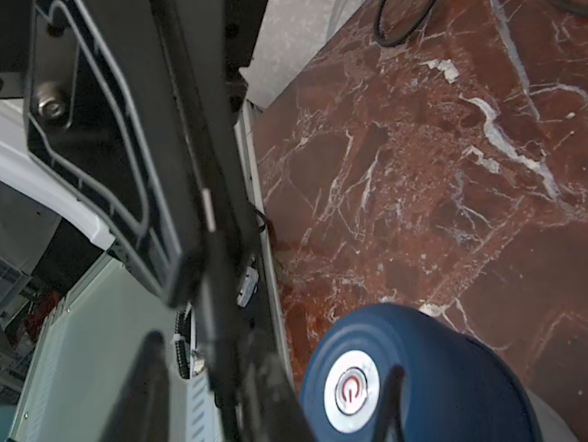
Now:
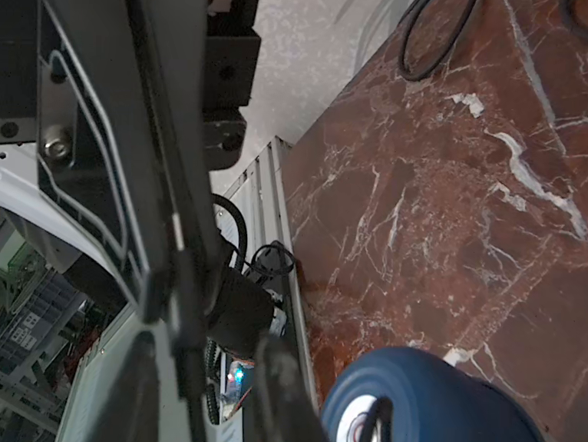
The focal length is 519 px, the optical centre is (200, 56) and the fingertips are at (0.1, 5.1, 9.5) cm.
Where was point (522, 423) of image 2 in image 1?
[504, 376]
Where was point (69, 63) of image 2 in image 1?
[75, 14]
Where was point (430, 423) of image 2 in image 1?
[420, 376]
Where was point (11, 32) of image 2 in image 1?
out of view
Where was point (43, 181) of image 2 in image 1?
[33, 142]
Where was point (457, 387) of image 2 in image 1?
[444, 342]
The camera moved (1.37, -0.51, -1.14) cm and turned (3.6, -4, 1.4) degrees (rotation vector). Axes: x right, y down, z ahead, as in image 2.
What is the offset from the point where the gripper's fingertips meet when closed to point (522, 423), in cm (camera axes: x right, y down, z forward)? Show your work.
Same point in image 1: (504, 376)
Lens distortion: small
Corrected for the turn = (504, 376) rotated by (-3.6, 4, -1.4) degrees = (579, 431)
Shift in x = 579 - 522 = 57 px
Pixels from centre = 579 - 200 = 379 px
Depth = (focal length * move right - pixels from centre * move ahead) / shift = (519 * 1.37 - 379 * (-1.14)) / 57 = (711.03 - (-432.06)) / 57 = 1143.09 / 57 = 20.1 cm
Right of the camera ≈ 12.6 cm
Down from the camera ≈ 13.3 cm
From the fingertips = (right, down, depth) - fingertips = (12.6, 13.3, 20.1) - (0.1, 5.1, 9.5) = (12.5, 8.2, 10.6) cm
Between the fingers? no
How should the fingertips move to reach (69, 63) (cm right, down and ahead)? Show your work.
Same point in image 1: (75, 14)
Lens distortion: small
Corrected for the turn = (75, 14) rotated by (-3.6, 4, -1.4) degrees = (113, 50)
Shift in x = 113 - 69 = 44 px
Pixels from centre = 113 - 200 = -87 px
Depth = (focal length * move right - pixels from centre * move ahead) / shift = (519 * 1.37 - (-87) * (-1.14)) / 44 = (711.03 - 99.18) / 44 = 611.85 / 44 = 13.9 cm
Right of the camera = (x - centre x) * depth / focal length = (69 - 200) * 13.9 / 519 = -3.5 cm
Down from the camera = (y - centre y) * depth / focal length = (63 - 56) * 13.9 / 519 = 0.2 cm
From the fingertips = (right, down, depth) - fingertips = (-3.5, 0.2, 13.9) - (0.1, 5.1, 9.5) = (-3.6, -4.9, 4.4) cm
Between the fingers? no
